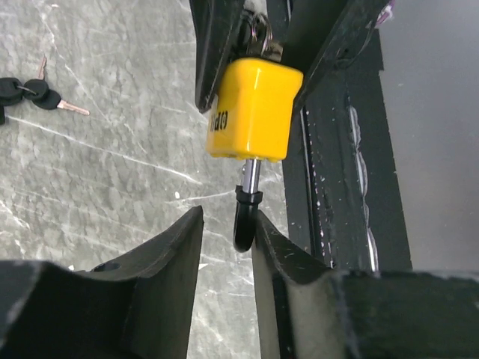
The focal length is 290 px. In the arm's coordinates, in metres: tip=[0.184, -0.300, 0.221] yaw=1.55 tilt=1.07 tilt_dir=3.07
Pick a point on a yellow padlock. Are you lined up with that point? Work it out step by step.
Yellow padlock: at (250, 121)
Where the gripper would land if lowered straight down: (226, 216)
Error right in the picture ≈ 0.004 m
Error up in the picture ≈ 0.030 m
Picture right, in the arm's axes = (cos(yaw), sin(yaw)) = (cos(1.55), sin(1.55)) = (0.021, 1.000)
Picture up, in the arm's axes = (-sin(yaw), cos(yaw)) = (-1.000, 0.021)
Move = error right * picture right + error up * picture up = 0.004 * (0.021, 1.000) + 0.030 * (-1.000, 0.021) = (-0.030, 0.005) m
Goal = tip + move = (0.184, -0.300) + (-0.030, 0.005) = (0.154, -0.295) m
Length of the move = sqrt((-0.030)^2 + 0.005^2) = 0.030 m
Lined up (within 0.02 m)? 0.030 >= 0.02, so no
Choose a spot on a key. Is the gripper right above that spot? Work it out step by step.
Key: at (13, 85)
Where the gripper would land if lowered straight down: (226, 216)
Error right in the picture ≈ -0.233 m
Error up in the picture ≈ 0.151 m
Picture right, in the arm's axes = (cos(yaw), sin(yaw)) = (cos(1.55), sin(1.55)) = (0.021, 1.000)
Picture up, in the arm's axes = (-sin(yaw), cos(yaw)) = (-1.000, 0.021)
Move = error right * picture right + error up * picture up = -0.233 * (0.021, 1.000) + 0.151 * (-1.000, 0.021) = (-0.156, -0.230) m
Goal = tip + move = (0.184, -0.300) + (-0.156, -0.230) = (0.028, -0.530) m
Length of the move = sqrt((-0.156)^2 + (-0.230)^2) = 0.278 m
Lined up (within 0.02 m)? 0.278 >= 0.02, so no
